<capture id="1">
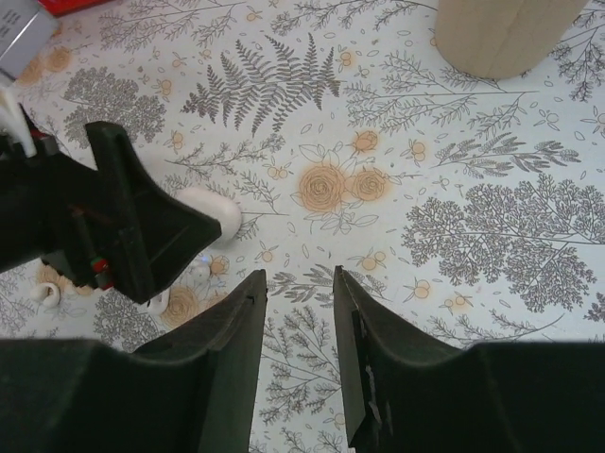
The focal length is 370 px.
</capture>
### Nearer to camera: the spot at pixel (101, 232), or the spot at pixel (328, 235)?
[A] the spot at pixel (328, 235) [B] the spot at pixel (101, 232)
[B]

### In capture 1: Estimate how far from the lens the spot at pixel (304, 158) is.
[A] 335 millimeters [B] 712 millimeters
[A]

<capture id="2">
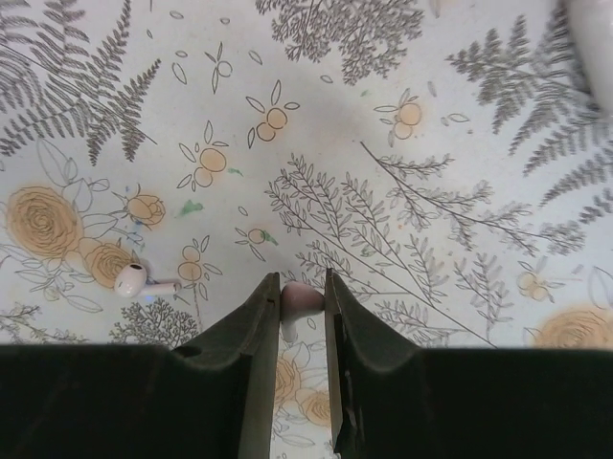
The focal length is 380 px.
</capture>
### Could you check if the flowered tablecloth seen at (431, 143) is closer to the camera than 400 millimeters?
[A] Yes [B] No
[A]

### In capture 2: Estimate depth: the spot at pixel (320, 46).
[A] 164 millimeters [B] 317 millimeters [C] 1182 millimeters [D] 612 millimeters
[A]

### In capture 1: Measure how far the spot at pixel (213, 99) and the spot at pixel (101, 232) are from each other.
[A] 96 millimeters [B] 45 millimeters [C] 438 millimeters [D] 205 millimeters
[D]

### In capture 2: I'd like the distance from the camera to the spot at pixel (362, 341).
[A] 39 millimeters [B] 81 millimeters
[B]

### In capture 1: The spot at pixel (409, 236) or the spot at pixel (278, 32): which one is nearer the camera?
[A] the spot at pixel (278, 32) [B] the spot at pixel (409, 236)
[B]

